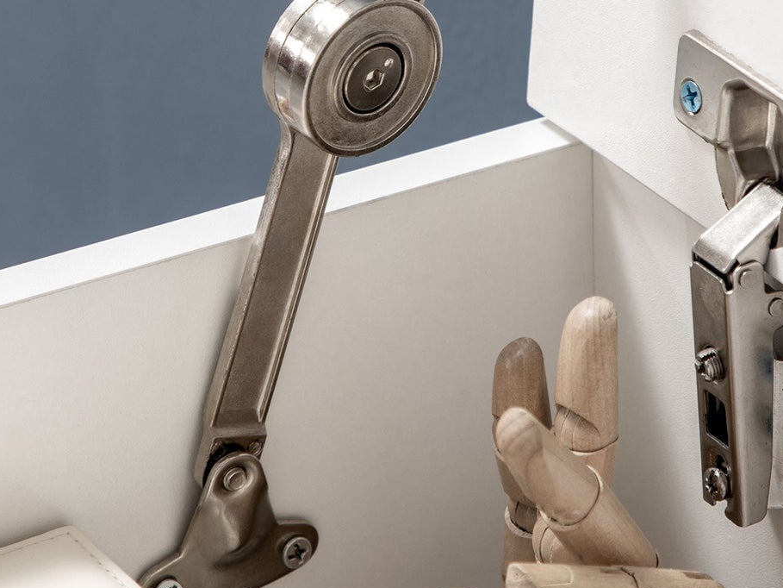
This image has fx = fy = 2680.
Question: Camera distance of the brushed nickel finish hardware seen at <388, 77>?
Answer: Roughly 61.3 centimeters.

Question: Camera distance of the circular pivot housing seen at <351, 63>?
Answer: Roughly 60.4 centimeters.

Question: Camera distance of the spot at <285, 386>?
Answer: Roughly 65.9 centimeters.

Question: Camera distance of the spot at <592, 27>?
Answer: Roughly 67.0 centimeters.

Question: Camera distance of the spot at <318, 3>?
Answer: Roughly 60.4 centimeters.

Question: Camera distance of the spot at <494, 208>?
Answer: Roughly 68.2 centimeters.

